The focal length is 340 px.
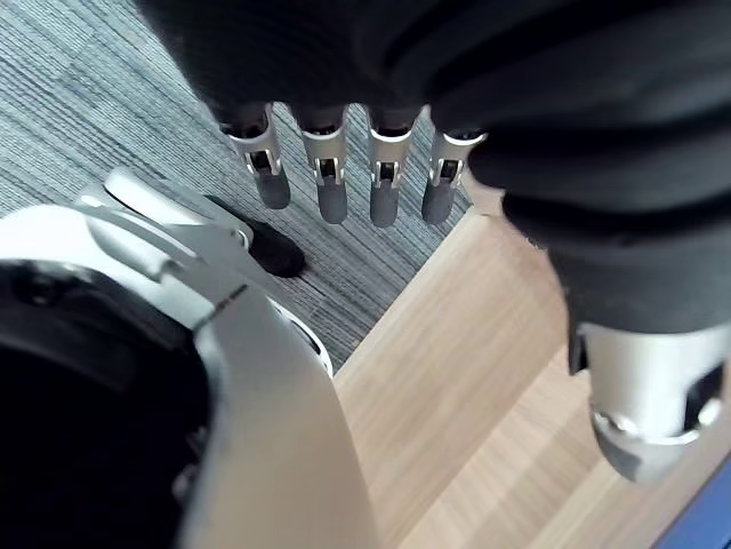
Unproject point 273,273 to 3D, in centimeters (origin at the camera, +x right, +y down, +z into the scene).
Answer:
(-17.1, -1.4, 57.5)

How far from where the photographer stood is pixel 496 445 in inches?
28.10

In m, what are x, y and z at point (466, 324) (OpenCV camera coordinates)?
(0.168, 0.078, 0.646)

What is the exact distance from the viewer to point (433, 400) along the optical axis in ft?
2.20

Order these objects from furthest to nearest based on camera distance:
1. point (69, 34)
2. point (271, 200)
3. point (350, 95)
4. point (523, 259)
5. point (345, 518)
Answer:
point (523, 259), point (69, 34), point (271, 200), point (345, 518), point (350, 95)

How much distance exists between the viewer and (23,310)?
8.6 centimetres

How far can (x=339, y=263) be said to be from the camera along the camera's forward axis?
2.014ft

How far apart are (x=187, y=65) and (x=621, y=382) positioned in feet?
0.32

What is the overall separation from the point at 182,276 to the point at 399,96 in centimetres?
9.7

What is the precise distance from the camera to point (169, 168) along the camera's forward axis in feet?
1.65

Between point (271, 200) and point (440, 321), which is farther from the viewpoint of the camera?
point (440, 321)

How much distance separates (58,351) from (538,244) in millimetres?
109

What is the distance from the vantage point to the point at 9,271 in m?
0.09

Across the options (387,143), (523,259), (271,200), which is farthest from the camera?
(523,259)

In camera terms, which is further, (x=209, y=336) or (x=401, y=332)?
(x=401, y=332)

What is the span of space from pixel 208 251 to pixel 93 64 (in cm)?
45.3

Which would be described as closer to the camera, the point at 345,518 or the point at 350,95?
the point at 350,95

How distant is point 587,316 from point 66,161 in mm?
631

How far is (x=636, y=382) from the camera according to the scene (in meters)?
0.06

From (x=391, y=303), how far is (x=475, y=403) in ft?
0.89

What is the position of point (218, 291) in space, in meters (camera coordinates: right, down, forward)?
(-0.058, 0.003, 0.127)

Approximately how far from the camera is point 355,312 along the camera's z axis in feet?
2.13

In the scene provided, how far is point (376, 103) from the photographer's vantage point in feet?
0.21
